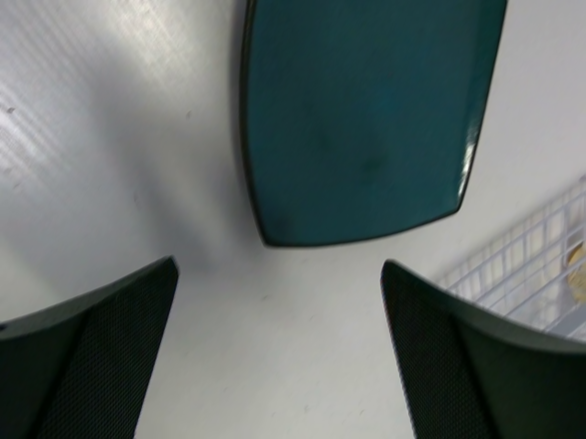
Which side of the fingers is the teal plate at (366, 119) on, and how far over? right: 5.2 cm
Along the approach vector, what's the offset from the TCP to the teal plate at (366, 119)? 11.6 cm
